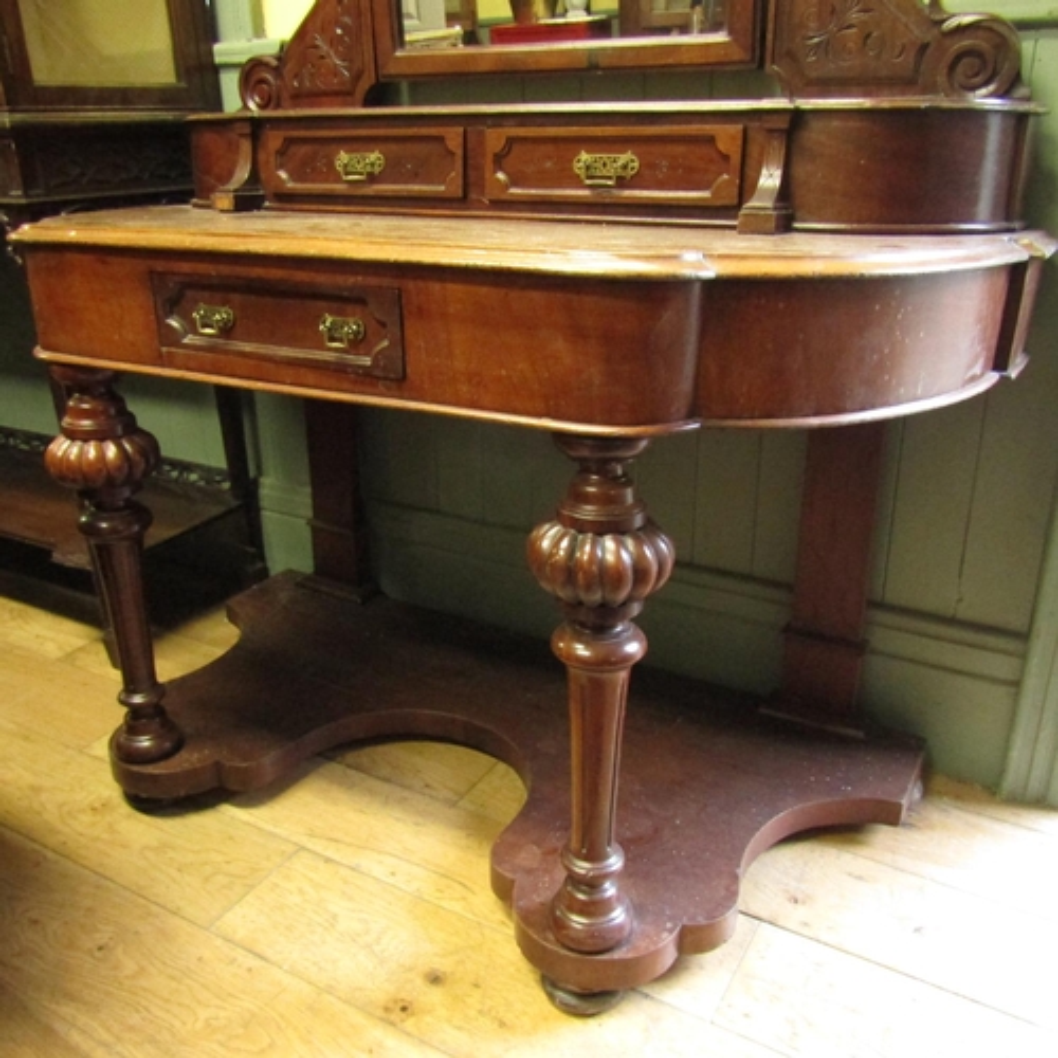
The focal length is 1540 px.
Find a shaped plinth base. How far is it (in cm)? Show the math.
Location: (519, 720)
Opposite edges: (176, 682), (894, 822)
Apparent span = √((894 - 176)² + (822 - 682)²) = 732 px
Physical span ≈ 96.7 cm
Depth = focal length × physical span / apparent span = 1540 × 96.7 / 732 = 203.4 cm
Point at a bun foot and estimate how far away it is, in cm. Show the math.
Location: (580, 999)
Opposite edges: (544, 991), (616, 1004)
Apparent span = √((616 - 544)² + (1004 - 991)²) = 73 px
Physical span ≈ 8.1 cm
Depth = focal length × physical span / apparent span = 1540 × 8.1 / 73 = 170.9 cm
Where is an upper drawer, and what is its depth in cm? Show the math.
Location: (616, 166)
Opposite edges: (487, 166), (741, 166)
Apparent span = 741 - 487 = 254 px
Physical span ≈ 29.6 cm
Depth = focal length × physical span / apparent span = 1540 × 29.6 / 254 = 179.5 cm
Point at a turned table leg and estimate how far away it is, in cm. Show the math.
Location: (597, 669)
Opposite edges: (589, 1012), (606, 441)
Apparent span = √((606 - 589)² + (1012 - 441)²) = 571 px
Physical span ≈ 57.5 cm
Depth = focal length × physical span / apparent span = 1540 × 57.5 / 571 = 155.1 cm
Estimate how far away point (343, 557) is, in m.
2.489
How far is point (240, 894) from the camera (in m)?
1.882
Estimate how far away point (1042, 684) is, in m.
1.965
